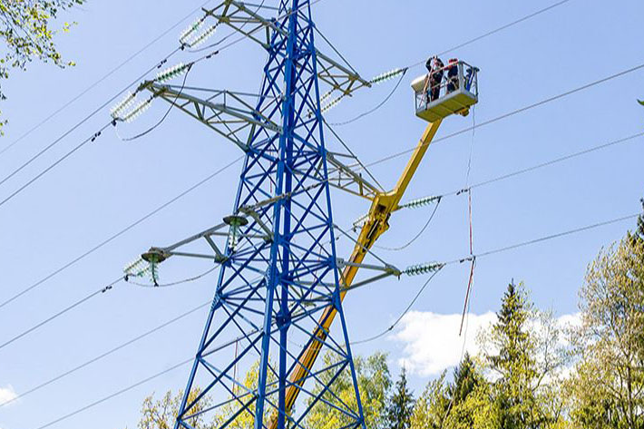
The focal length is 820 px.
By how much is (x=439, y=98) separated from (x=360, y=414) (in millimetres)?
5648

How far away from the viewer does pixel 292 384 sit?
10096 mm

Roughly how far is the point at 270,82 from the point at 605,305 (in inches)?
419

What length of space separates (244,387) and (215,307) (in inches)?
47.5

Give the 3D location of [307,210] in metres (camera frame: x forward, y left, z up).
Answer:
(11.87, 0.21, 0.05)

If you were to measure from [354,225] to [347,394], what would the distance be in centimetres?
1817

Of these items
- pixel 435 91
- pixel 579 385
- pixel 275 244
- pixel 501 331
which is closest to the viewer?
pixel 275 244

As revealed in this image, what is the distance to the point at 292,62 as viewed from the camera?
13167mm

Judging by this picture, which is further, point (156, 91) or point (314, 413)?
point (314, 413)

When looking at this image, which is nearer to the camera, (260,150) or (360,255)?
(260,150)

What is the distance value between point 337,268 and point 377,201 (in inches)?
137

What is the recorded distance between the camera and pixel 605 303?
63.3ft

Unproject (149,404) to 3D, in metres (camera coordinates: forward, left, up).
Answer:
(21.60, 4.58, -5.03)

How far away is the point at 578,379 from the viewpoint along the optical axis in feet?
61.8

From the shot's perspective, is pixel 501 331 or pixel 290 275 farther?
pixel 501 331

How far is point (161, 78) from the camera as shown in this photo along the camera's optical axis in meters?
12.0

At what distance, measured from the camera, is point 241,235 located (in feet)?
37.6

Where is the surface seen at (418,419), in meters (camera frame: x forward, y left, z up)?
(22.37, -2.70, -5.71)

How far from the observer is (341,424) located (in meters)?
25.1

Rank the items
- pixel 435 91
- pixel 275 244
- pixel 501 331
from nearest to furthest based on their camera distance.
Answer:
pixel 275 244
pixel 435 91
pixel 501 331

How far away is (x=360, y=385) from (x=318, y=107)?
22.8 meters

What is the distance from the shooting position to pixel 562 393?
19.5m

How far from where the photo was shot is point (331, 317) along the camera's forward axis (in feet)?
44.2
